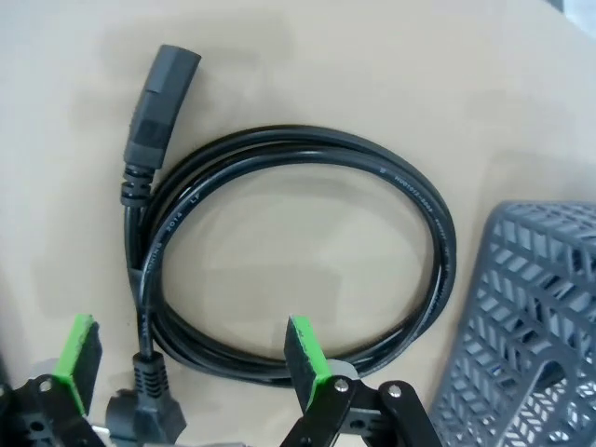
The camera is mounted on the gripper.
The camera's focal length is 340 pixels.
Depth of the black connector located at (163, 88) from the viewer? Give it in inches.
4.5 in
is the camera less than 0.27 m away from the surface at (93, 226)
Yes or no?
yes
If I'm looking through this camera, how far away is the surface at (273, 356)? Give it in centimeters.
17.3 cm
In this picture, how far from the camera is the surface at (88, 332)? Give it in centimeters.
9.8 cm
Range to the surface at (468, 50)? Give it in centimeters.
14.2 cm
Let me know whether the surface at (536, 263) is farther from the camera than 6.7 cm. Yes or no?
yes
